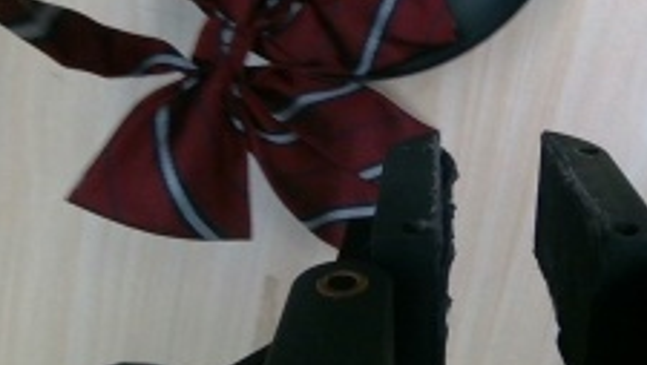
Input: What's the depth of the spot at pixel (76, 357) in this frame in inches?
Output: 12.8
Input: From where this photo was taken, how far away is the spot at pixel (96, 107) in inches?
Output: 11.3
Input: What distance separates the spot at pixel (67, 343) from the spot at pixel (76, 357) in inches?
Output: 0.3
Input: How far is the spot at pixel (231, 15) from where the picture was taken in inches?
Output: 8.3
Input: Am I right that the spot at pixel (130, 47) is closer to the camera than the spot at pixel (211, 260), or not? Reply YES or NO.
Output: YES.
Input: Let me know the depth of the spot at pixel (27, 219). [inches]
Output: 12.3
